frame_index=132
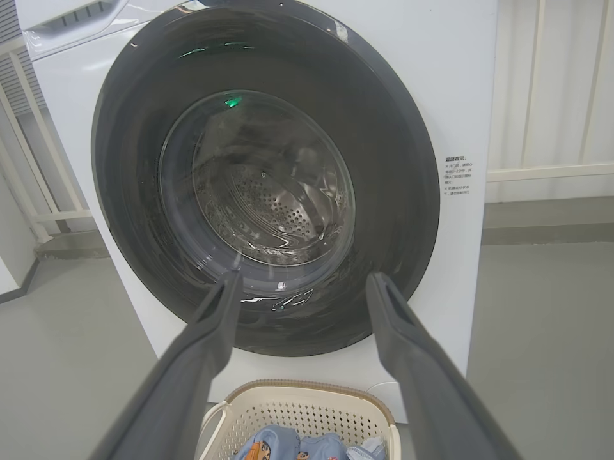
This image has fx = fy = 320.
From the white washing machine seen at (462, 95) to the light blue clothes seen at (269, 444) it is 0.56 m.
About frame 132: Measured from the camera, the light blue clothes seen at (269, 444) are 0.48 m away.
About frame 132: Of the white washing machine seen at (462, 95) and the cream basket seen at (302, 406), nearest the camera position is the white washing machine.
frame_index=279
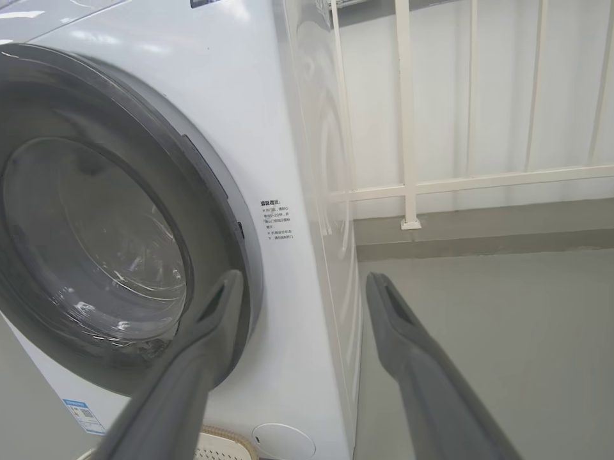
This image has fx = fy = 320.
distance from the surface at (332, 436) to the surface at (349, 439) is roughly 0.04 m
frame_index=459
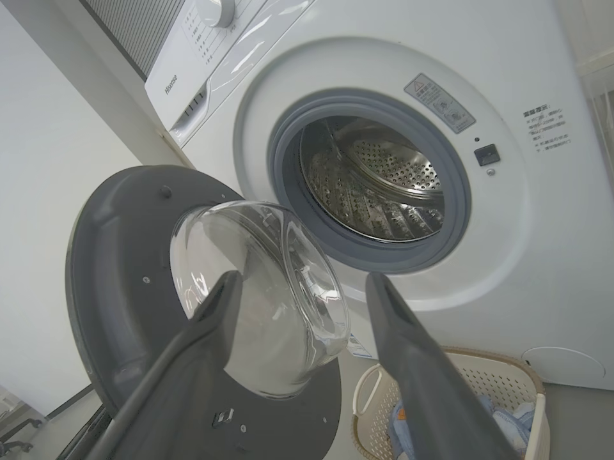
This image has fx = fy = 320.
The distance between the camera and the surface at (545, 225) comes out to 0.38 m.
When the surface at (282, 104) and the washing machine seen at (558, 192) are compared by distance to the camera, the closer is the washing machine seen at (558, 192).
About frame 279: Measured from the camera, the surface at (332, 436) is 0.48 m away.
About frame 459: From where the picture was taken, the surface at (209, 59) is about 0.49 m away.
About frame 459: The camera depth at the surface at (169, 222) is 0.37 m.
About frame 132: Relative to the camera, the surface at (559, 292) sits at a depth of 0.91 m.
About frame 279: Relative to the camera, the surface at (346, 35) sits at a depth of 1.16 m.
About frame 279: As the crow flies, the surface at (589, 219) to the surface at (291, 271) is 1.23 m.
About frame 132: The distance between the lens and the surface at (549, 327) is 0.79 m.
